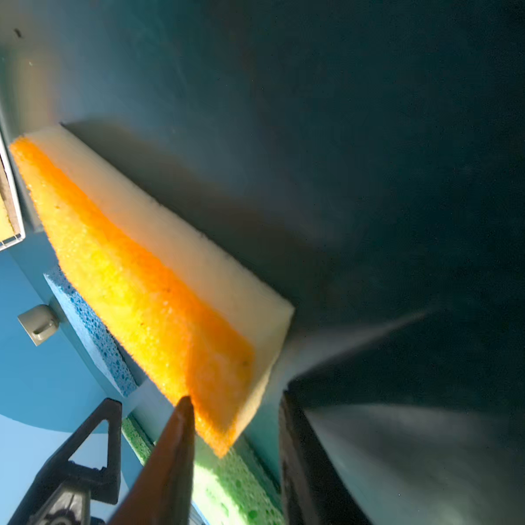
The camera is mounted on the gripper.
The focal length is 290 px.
### Seen from the wrist camera, is moving the light blue sponge near column 99, row 341 toward the green sponge near column 236, row 495 a move to the right or to the left?
right

### Does moving the gripper forward 8 cm result in the fingertips passing the light blue sponge near column 99, row 341? True or false?
false

### If the light blue sponge near column 99, row 341 is the reference, is the green sponge near column 236, row 495 closer to the camera or farther away?
closer

### As the frame is displayed, does the green sponge near column 236, row 495 sit down or up from the light blue sponge near column 99, row 341?
down

